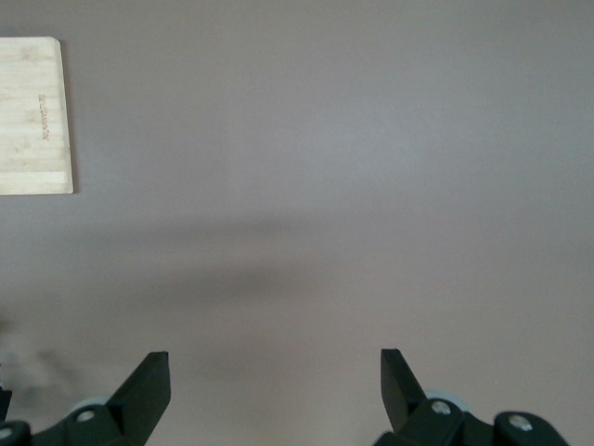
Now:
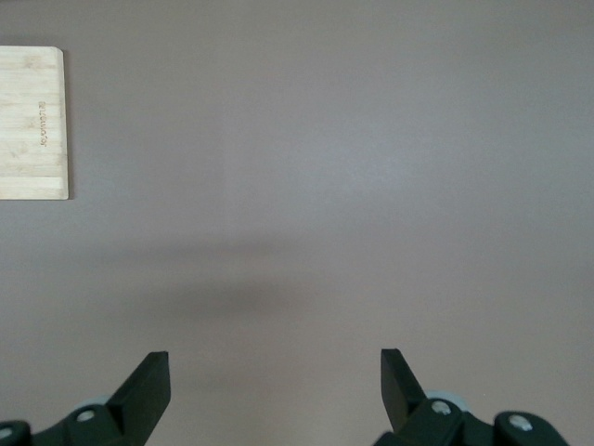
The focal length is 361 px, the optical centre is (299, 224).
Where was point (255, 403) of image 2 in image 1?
[265, 391]
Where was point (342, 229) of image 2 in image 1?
[350, 218]
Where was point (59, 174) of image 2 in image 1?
[63, 168]
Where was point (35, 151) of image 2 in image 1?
[38, 146]
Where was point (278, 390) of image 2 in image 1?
[288, 379]
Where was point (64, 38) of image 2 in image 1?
[60, 27]
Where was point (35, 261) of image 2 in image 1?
[44, 255]
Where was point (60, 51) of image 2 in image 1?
[57, 41]
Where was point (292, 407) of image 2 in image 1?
[302, 395]
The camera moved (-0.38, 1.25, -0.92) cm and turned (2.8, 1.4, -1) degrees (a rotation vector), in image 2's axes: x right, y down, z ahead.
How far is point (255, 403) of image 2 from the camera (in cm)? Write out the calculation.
Match in image 1: (265, 391)
Lens distortion: small
Without the rotation = (265, 391) rotated by (-2.8, -1.4, 1) degrees = (252, 413)
Parallax in y = 413 - 403 = 10 px
Pixels from centre = 413 - 224 = 189 px
Depth = (focal length · move down - pixels from centre · move ahead) / parallax = (361 · 1.25 - 189 · (-0.92)) / 10 = (451.25 - (-173.88)) / 10 = 625.13 / 10 = 62.5 cm
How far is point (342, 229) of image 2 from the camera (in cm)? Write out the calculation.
Match in image 1: (350, 218)
Lens distortion: small
Without the rotation = (350, 218) rotated by (-2.8, -1.4, 1) degrees = (341, 236)
Parallax in y = 236 - 229 = 7 px, too small to triangulate
Depth ≈ 59.8 cm
